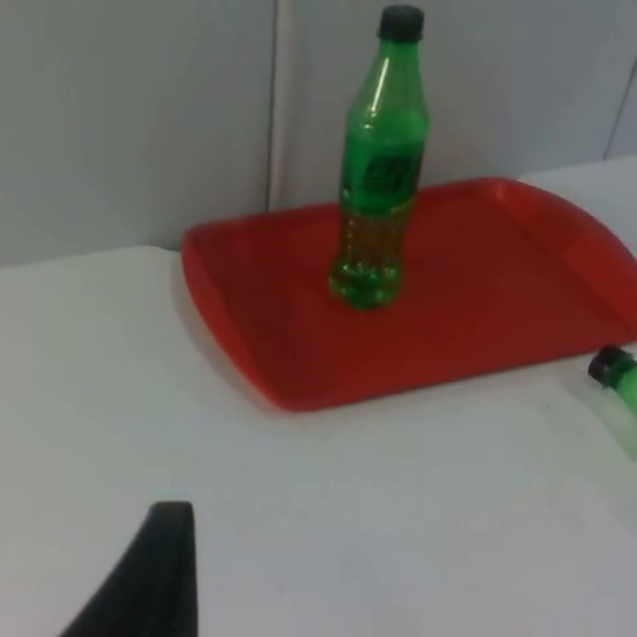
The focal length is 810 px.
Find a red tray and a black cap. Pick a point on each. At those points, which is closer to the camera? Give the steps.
Red tray: pixel (518, 282), depth: about 73.2 cm
Black cap: pixel (402, 20), depth: about 55.1 cm
Comparison: 55.1 < 73.2
Closer to the camera: black cap
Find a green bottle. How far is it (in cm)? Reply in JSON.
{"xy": [612, 368], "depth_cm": 59.9}
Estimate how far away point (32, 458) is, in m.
0.57
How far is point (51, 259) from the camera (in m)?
0.75
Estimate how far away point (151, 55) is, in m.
0.66
